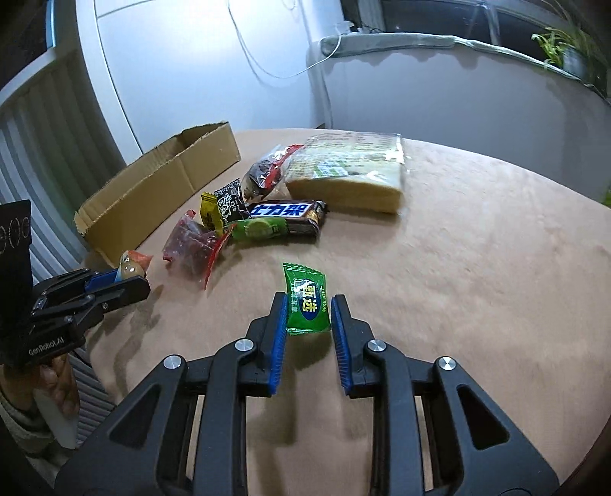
the cake pack at (351,171) distance from viewpoint (m):
0.19
the chocolate bar at (288,215) behind the tan cloth at (458,286) (depth) (m):
0.05
the green candy packet at (307,301) / the cup at (131,267) distance (m):
0.13
the spot at (190,394) depth value (m):
0.06
range to the spot at (292,341) (m):
0.13
